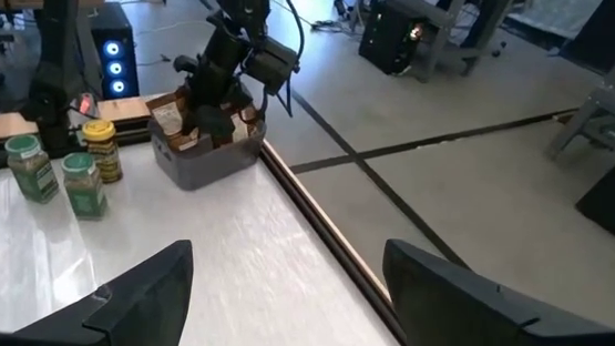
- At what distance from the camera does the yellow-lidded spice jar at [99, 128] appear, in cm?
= 59.7
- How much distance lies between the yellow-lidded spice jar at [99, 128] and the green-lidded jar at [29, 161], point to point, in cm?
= 11.5
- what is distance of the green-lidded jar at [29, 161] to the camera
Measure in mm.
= 547
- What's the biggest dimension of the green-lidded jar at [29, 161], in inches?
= 4.5
